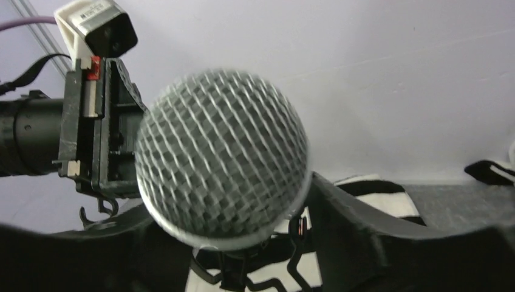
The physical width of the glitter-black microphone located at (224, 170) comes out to 0.05 metres.
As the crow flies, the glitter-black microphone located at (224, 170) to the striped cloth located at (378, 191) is 0.45 metres.
